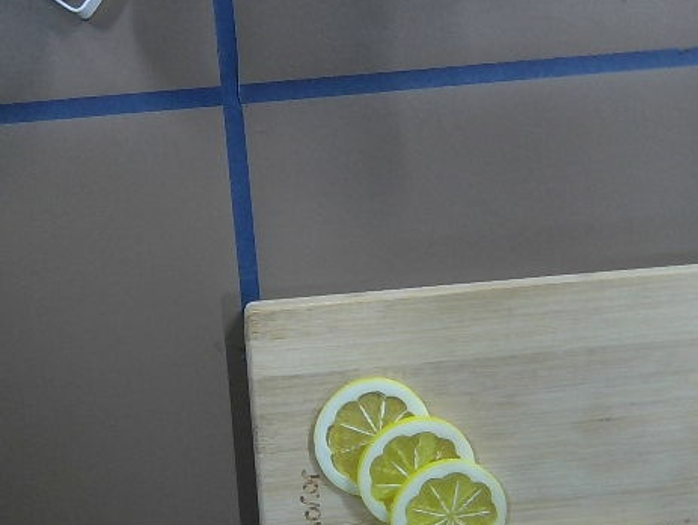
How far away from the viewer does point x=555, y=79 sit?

approximately 36.6 centimeters

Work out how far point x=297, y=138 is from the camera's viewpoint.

approximately 35.4 centimeters

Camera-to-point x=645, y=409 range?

approximately 36.8 centimeters

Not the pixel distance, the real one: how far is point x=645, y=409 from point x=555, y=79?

approximately 17.4 centimeters

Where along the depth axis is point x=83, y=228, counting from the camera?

approximately 34.5 centimeters

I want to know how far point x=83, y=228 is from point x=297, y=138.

approximately 11.7 centimeters

